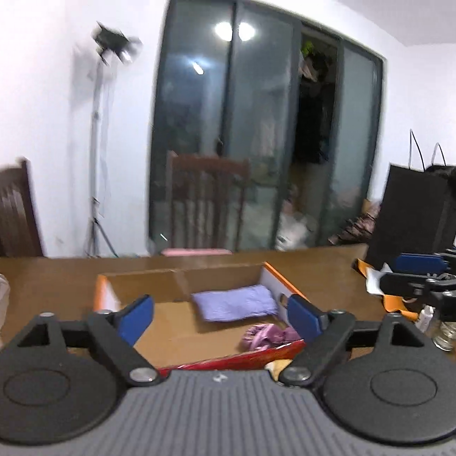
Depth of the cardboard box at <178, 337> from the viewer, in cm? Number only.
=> 40.2
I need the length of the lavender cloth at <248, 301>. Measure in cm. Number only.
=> 13.9
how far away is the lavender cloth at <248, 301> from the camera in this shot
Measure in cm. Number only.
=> 46.4
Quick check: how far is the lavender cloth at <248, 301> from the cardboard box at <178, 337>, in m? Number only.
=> 0.143
